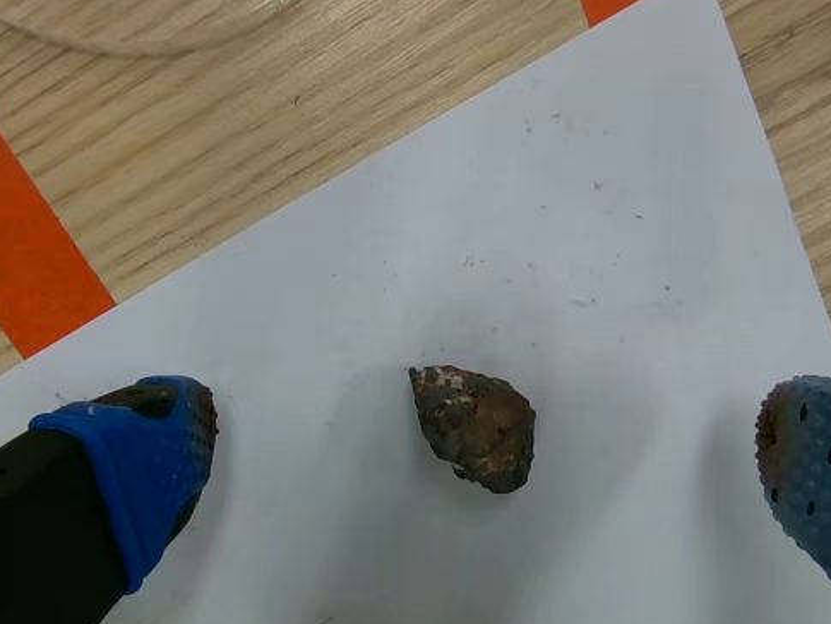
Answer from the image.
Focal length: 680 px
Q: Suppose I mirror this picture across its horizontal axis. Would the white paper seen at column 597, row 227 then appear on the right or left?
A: right
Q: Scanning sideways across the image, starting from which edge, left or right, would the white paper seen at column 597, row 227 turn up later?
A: left
